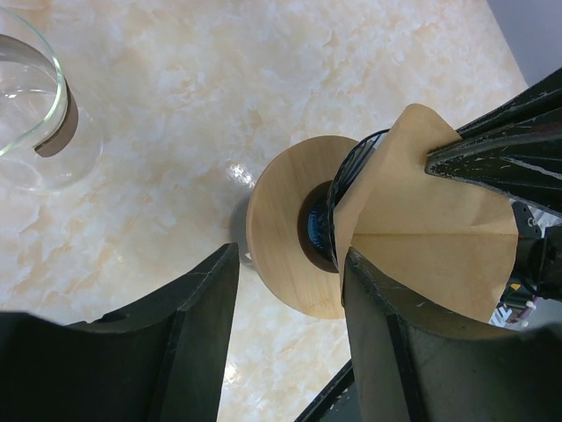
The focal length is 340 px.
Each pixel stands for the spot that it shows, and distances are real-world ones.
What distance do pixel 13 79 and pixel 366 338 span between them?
33.5 centimetres

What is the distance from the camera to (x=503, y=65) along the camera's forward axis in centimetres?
52.0

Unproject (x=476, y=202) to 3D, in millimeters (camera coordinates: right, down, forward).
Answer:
(101, -5, 180)

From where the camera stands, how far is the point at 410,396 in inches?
2.54

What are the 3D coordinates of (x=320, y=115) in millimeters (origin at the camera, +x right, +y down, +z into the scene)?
(39, -108, 388)

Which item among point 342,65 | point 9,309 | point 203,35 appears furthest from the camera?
point 342,65

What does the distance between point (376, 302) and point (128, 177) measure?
0.280 m

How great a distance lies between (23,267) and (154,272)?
0.100m

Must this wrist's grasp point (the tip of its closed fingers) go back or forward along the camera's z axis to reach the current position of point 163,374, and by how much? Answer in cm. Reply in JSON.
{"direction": "back", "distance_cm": 8.4}

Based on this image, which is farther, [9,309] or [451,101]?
[451,101]

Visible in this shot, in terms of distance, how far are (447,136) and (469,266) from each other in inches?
2.63

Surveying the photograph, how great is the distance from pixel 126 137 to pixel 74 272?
0.410ft

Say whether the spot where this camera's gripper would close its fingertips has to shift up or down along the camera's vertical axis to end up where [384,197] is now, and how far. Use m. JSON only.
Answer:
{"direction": "up", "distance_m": 0.027}

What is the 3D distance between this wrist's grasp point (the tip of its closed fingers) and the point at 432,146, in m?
0.091

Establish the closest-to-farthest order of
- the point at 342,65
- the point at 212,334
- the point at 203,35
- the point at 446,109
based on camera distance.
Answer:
the point at 212,334
the point at 203,35
the point at 342,65
the point at 446,109

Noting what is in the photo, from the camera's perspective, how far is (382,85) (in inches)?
16.75

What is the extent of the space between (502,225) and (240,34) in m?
0.307

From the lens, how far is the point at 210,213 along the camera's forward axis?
0.335 metres

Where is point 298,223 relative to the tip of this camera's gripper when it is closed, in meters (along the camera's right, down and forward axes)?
(0.007, -0.012, 0.064)

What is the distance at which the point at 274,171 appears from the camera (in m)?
0.209

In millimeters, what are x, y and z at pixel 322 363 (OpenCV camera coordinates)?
(41, 167, 375)

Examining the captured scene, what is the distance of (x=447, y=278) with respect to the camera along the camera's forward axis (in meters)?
0.177

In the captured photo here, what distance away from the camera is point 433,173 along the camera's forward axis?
0.577 ft

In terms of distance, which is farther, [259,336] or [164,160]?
[259,336]

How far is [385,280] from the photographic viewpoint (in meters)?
0.102

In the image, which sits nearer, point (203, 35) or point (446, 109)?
point (203, 35)

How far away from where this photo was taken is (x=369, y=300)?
3.68 inches
